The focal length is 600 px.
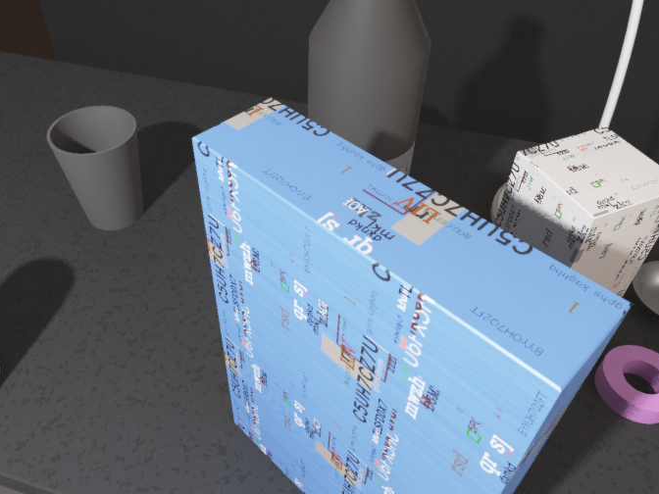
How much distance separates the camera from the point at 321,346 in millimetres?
293

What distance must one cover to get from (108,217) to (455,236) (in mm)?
457

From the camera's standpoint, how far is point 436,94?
3.134ft

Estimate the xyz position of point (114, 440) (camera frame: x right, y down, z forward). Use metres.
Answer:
(-0.167, 0.150, 0.456)

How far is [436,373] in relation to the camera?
0.23 metres

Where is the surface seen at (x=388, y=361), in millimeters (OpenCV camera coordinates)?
(25, 48, 254)

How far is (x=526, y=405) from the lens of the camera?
0.21m

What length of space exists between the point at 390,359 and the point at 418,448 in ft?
0.17

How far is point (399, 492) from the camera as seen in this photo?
1.032 ft

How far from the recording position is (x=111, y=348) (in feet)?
1.69

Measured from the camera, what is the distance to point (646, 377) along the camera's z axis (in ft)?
1.69

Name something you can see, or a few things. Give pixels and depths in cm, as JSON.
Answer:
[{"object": "box", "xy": [383, 318], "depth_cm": 24.0}, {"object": "cup", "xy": [101, 172], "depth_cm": 55.3}]

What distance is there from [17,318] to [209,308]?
17.5cm

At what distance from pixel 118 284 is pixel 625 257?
432 mm

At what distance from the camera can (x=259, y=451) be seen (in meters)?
0.46
